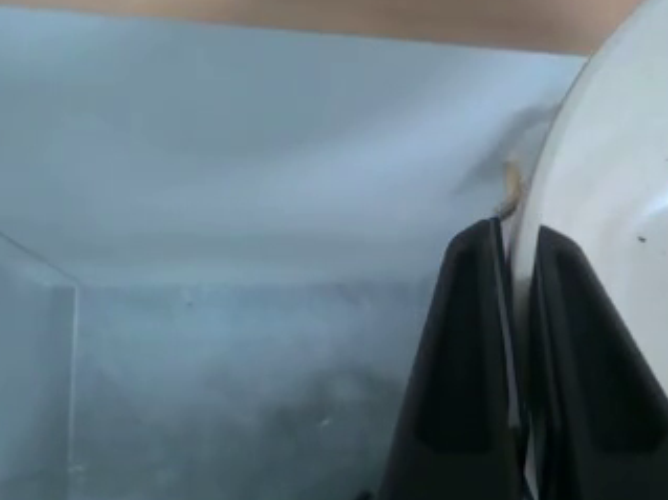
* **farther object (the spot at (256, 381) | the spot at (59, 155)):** The spot at (256, 381)
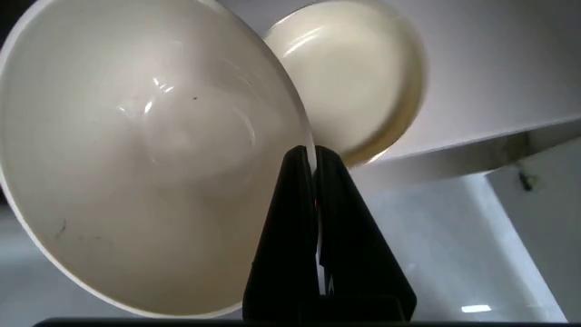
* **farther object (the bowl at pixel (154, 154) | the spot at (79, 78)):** The bowl at pixel (154, 154)
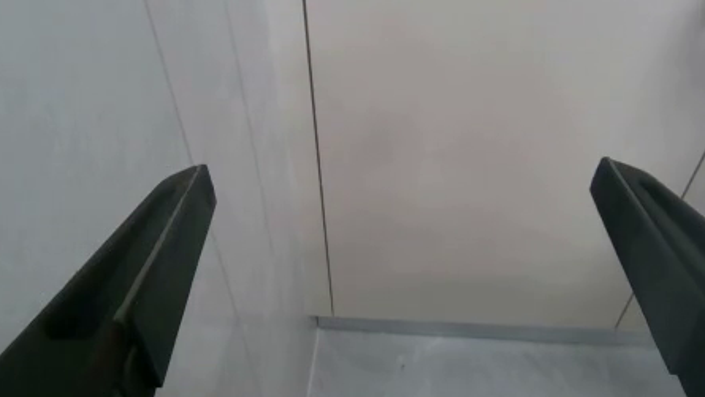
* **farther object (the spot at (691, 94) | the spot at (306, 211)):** The spot at (306, 211)
